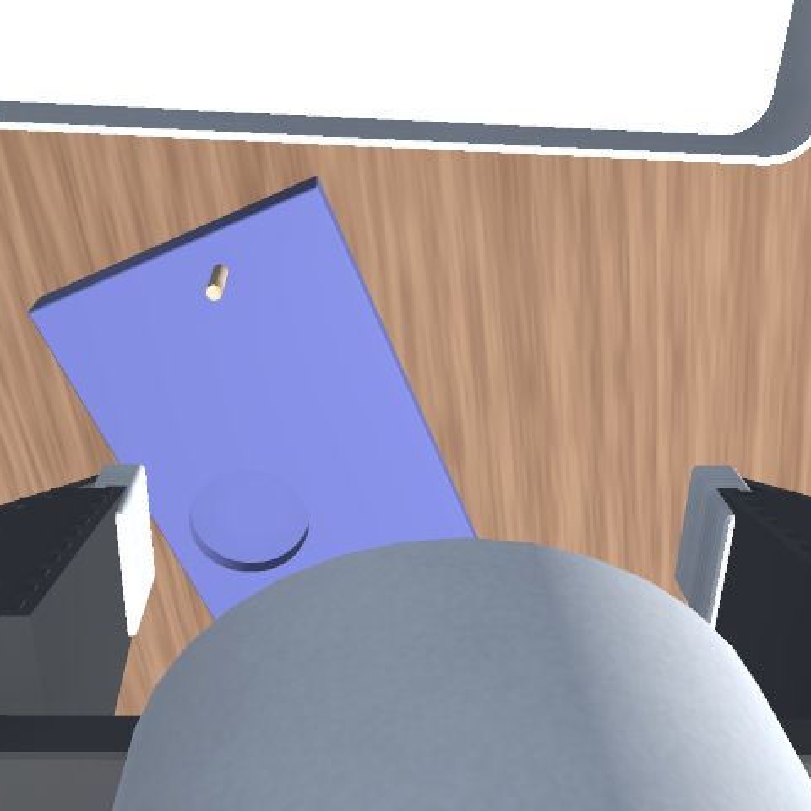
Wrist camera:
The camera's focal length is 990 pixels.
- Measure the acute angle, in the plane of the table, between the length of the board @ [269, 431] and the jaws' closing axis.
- 67 deg
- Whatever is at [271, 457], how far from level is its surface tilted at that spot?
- 0 deg
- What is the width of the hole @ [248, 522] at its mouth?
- 4 centimetres
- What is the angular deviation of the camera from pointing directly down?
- 26 deg
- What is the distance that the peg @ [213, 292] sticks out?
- 2 centimetres
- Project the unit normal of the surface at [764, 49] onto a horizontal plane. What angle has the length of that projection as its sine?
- 0 deg
